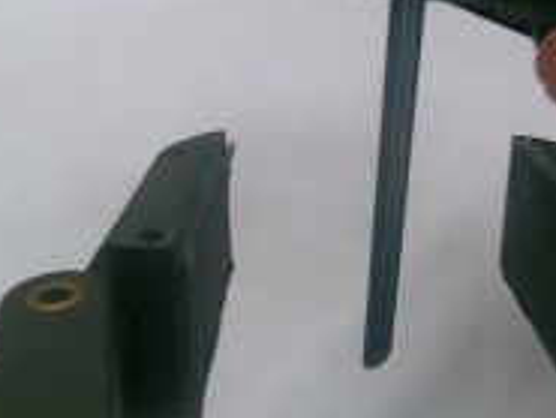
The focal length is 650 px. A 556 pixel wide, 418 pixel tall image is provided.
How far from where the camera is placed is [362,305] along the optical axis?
23.2cm

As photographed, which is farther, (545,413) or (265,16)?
(265,16)

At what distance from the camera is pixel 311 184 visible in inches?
11.10

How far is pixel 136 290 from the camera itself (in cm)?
8.1

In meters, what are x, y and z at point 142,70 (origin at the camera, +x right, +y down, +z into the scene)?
(-0.067, -0.070, 0.327)

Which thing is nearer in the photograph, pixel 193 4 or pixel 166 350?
pixel 166 350

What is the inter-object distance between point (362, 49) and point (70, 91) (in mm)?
178

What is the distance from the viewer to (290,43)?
1.249ft

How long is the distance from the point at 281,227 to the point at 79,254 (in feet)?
0.248

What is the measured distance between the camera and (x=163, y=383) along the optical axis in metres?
0.085

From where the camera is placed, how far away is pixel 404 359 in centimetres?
21.7

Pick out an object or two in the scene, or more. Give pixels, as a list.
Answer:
- dark blue handle (395, 166)

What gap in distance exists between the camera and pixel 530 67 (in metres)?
0.417

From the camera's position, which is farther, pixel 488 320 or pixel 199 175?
pixel 488 320

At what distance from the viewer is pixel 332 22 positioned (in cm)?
41.5

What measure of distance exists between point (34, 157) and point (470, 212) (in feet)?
0.606

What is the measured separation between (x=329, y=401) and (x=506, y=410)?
0.059 m

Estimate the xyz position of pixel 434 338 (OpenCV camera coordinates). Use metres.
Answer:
(0.055, 0.045, 0.227)
